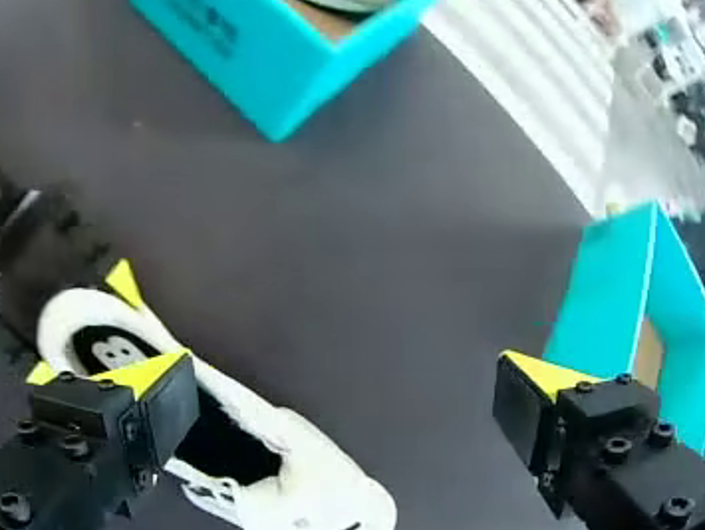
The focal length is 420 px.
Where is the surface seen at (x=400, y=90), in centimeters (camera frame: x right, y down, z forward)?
(6.0, -21.4, 48.2)

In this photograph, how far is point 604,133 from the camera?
237.5 centimetres

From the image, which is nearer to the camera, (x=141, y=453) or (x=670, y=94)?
(x=141, y=453)

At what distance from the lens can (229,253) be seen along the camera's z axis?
35.1cm

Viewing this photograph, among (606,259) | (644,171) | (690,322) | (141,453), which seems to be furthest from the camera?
(644,171)

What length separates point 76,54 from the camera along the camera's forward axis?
308mm

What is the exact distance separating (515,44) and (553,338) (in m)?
2.24

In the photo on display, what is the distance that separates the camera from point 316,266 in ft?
1.27

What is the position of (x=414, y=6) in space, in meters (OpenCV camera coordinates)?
(0.063, -0.256, 0.358)

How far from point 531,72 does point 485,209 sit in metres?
2.11

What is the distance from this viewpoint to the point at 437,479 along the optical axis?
1.298ft

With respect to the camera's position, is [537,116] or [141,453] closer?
[141,453]

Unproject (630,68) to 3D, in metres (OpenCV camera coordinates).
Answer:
(2.745, -1.802, 3.077)

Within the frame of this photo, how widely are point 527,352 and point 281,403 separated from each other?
0.31m

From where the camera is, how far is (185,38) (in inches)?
13.39

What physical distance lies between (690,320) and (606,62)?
127.01 inches

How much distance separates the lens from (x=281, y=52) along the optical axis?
29.2 centimetres

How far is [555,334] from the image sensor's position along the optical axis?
50.6 centimetres

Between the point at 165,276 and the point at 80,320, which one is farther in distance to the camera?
the point at 165,276

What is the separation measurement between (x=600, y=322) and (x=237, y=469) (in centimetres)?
42.6

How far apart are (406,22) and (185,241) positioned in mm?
330

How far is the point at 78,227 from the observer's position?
0.806 feet

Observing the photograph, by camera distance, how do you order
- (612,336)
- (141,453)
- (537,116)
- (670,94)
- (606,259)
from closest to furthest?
(141,453), (612,336), (606,259), (537,116), (670,94)
